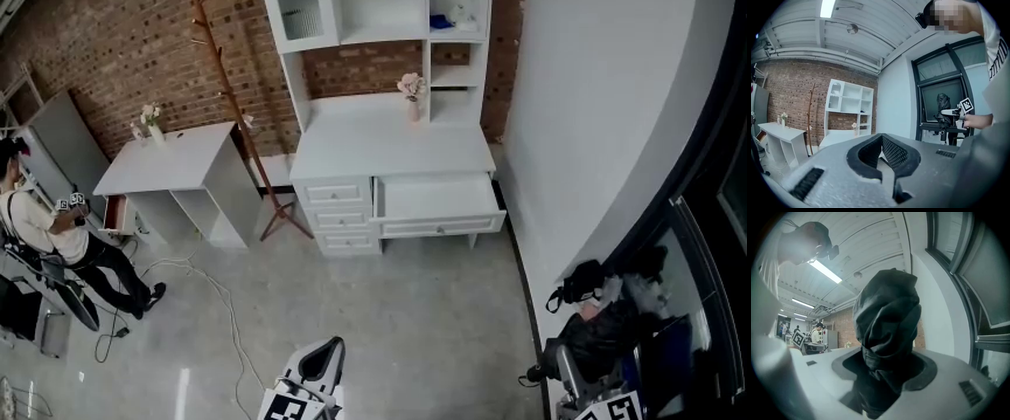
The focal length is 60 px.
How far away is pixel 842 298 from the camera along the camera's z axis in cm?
249.7

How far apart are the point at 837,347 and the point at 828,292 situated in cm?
241.4

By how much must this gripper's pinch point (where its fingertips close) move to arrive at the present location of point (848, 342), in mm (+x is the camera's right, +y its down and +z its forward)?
(-1231, 954, 1826)

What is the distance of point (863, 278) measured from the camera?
1678 mm

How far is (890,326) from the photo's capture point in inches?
2.49

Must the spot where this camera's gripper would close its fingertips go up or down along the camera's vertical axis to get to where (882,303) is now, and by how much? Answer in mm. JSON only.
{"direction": "up", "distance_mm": 66}

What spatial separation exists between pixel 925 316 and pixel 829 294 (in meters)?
3.438

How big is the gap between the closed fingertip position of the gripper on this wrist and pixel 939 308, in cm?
84.9

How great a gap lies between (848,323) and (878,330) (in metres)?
2.768

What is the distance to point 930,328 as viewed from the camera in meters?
0.925

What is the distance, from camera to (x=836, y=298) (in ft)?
7.903

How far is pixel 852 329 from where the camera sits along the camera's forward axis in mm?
2249

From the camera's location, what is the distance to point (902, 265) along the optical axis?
1.332 meters

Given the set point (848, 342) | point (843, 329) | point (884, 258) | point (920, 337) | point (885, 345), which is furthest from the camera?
point (843, 329)

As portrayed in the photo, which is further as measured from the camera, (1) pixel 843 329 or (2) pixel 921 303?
(1) pixel 843 329

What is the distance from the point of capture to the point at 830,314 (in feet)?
10.744

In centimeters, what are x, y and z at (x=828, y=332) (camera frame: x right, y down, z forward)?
(-228.6, 73.3, 204.1)

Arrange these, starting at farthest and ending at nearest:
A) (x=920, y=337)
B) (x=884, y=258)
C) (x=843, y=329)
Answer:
(x=843, y=329), (x=920, y=337), (x=884, y=258)

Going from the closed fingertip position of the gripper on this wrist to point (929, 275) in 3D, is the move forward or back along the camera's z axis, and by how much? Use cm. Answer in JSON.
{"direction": "forward", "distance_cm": 50.9}

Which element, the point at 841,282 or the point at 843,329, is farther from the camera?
the point at 843,329

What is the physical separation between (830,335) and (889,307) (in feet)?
10.390

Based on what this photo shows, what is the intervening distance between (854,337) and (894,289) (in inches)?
98.08

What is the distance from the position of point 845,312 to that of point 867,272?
2.089 metres

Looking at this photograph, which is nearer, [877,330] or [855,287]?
[877,330]

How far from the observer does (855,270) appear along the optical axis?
4.478ft

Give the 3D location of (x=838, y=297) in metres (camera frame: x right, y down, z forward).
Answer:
(-2.018, -0.784, 2.405)

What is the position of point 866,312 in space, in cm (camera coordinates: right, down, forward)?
(-1.9, -0.3, 7.1)
